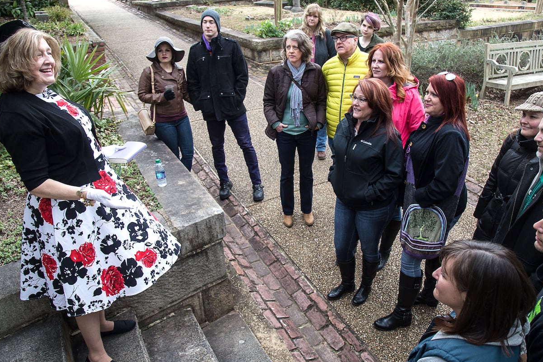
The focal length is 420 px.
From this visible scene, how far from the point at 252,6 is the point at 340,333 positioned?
52.2 ft

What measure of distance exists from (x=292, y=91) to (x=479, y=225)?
203cm

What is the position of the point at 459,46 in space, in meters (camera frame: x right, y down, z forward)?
(4.43, -3.16, 9.84)

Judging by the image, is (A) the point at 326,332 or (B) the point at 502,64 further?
(B) the point at 502,64

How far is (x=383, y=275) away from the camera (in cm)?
366

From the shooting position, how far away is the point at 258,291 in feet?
11.8

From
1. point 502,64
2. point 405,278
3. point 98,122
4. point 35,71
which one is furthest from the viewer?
point 502,64

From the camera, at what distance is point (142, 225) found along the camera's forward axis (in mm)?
2316

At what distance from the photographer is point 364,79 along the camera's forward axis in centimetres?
292

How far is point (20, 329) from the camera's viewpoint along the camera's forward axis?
250 cm

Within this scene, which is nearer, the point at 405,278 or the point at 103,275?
the point at 103,275

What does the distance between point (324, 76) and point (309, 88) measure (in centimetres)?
24

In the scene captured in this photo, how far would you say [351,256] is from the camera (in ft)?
11.0

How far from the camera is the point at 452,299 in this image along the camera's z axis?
4.82ft

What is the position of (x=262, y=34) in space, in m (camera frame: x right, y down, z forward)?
(-0.21, -3.48, 10.13)

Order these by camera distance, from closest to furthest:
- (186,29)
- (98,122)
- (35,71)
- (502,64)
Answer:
1. (35,71)
2. (98,122)
3. (502,64)
4. (186,29)

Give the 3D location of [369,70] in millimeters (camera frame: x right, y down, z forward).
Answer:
(845, -952, 3627)

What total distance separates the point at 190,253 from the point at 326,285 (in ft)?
4.30

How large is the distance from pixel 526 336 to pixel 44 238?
221cm

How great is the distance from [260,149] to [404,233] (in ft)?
11.8

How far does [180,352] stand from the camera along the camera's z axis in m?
2.72

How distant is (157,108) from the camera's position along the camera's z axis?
4406 mm

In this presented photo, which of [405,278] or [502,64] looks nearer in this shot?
[405,278]
